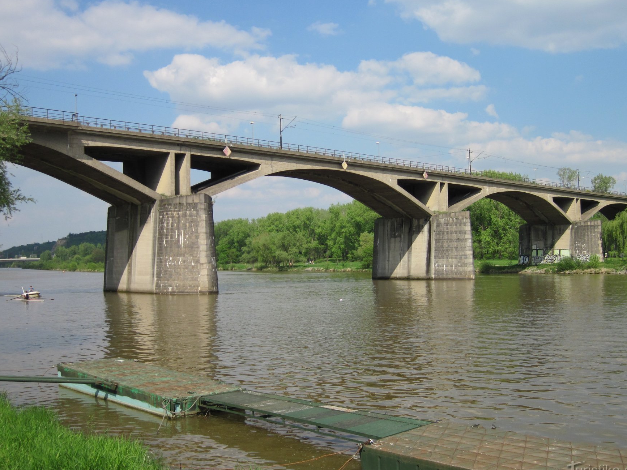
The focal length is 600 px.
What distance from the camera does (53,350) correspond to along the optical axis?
20056 mm

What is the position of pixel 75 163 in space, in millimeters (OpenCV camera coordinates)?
(-17463, -5193, 44633)

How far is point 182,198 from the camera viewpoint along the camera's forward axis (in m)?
47.2

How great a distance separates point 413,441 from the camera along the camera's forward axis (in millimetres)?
7841

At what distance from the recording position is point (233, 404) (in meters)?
10.5

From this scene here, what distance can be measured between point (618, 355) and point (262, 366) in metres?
10.0

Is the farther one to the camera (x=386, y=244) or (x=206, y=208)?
(x=386, y=244)

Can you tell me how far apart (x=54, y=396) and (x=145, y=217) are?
123 ft

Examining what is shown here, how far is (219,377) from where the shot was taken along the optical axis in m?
14.5

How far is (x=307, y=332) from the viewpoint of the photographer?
78.2ft

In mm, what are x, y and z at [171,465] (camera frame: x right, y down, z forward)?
(-1961, 3182, 8310)

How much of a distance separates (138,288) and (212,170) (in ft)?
50.0

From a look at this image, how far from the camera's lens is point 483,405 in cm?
1135

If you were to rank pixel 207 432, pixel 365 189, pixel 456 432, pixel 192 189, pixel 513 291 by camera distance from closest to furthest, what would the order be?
pixel 456 432 < pixel 207 432 < pixel 513 291 < pixel 192 189 < pixel 365 189

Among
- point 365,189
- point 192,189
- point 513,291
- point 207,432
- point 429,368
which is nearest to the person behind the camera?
point 207,432

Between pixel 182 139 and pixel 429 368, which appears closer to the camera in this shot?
pixel 429 368

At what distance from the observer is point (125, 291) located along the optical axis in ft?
169

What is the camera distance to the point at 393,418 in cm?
913

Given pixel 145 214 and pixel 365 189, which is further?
pixel 365 189

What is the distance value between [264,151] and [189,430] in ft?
151

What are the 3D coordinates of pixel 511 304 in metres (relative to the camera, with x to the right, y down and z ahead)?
(11.55, 4.04, 34.91)

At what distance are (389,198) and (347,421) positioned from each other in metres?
61.6

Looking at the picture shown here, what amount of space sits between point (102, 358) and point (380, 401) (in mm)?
9195
